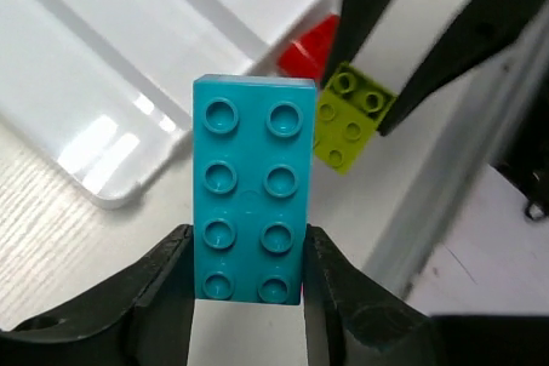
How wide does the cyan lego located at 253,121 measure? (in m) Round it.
0.03 meters.
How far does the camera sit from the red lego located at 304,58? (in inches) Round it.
14 inches.
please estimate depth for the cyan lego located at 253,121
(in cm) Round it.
12 centimeters.
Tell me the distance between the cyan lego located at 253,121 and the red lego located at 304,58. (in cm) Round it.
24 centimeters.
